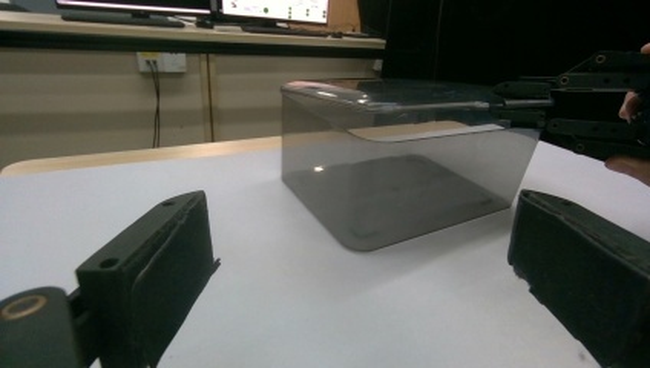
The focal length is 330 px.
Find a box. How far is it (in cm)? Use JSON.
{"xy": [405, 164], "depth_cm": 25.3}
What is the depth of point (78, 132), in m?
1.246
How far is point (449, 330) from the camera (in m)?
0.216
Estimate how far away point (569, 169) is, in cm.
49.2
